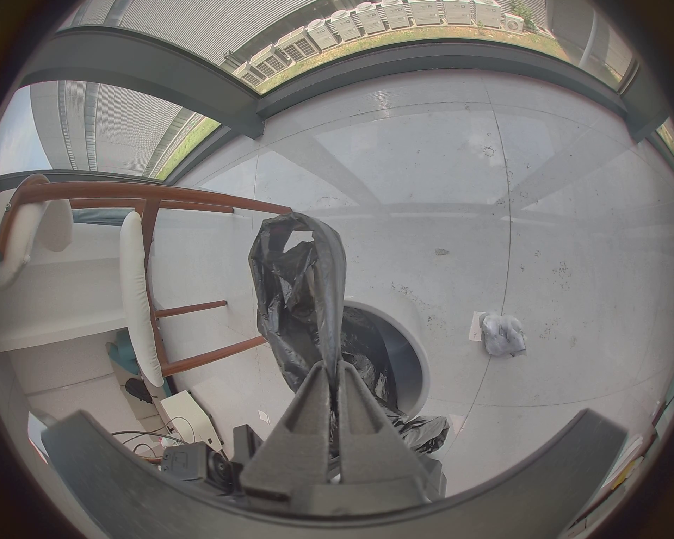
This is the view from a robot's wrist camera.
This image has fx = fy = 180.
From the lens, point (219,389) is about 960 mm away.
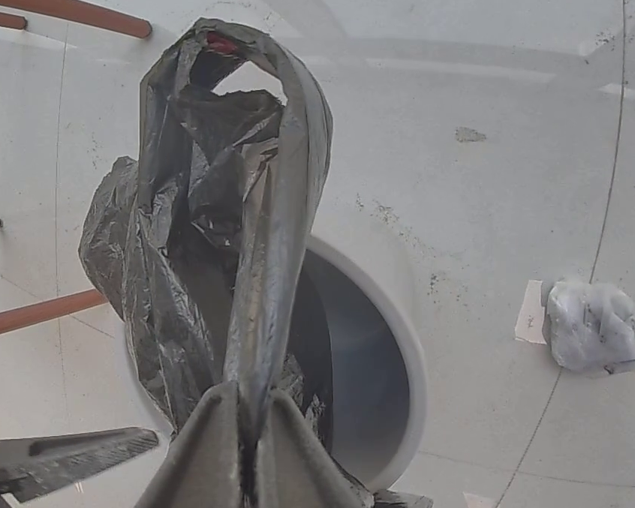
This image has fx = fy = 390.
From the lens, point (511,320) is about 433 mm away.
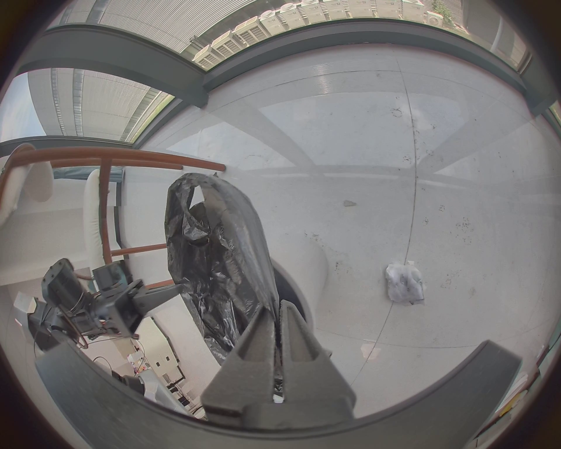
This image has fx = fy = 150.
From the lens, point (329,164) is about 374 mm away.
